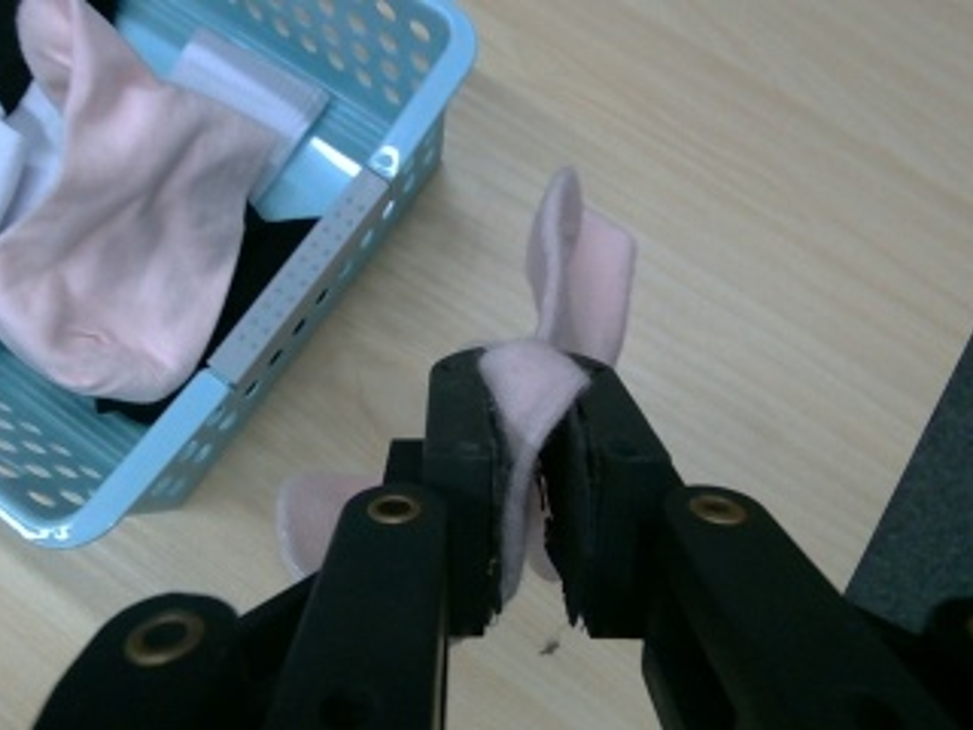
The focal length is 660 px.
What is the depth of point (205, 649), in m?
0.055
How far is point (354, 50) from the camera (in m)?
0.269
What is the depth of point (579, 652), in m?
0.254
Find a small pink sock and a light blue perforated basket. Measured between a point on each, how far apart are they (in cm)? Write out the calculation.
Small pink sock: at (110, 266), depth ≈ 24.1 cm
Light blue perforated basket: at (62, 466), depth ≈ 23.1 cm
Gap in the image plane ≈ 7.3 cm
Depth gap = 24.1 - 23.1 = 1.0 cm
Straight-line distance = sqrt(gap in the image plane^2 + depth gap^2) = sqrt(7.3^2 + 1.0^2) = 7.4 cm
